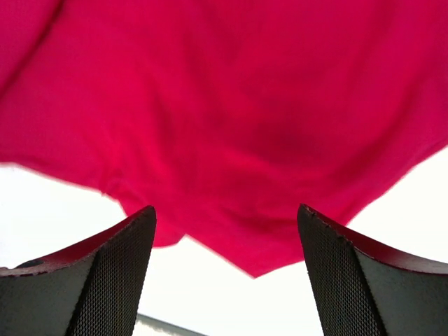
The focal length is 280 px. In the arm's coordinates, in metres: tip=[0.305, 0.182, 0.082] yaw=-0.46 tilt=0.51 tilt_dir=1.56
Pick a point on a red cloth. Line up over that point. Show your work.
Red cloth: pixel (231, 105)
Going straight down, the gripper lands at: (248, 160)
Error right in the image ≈ -0.013 m
Error up in the image ≈ 0.042 m
Image right, in the arm's axes = (cos(yaw), sin(yaw)) = (cos(-0.46), sin(-0.46)) = (0.896, -0.444)
Image up, in the arm's axes = (-sin(yaw), cos(yaw)) = (0.444, 0.896)
Move = error right * image right + error up * image up = -0.013 * (0.896, -0.444) + 0.042 * (0.444, 0.896) = (0.007, 0.043) m
New position = tip + move = (0.305, 0.182) + (0.007, 0.043) = (0.312, 0.225) m
Length of the move = sqrt(0.007^2 + 0.043^2) = 0.044 m
Lined up already (within 0.02 m)? 0.044 >= 0.02, so no
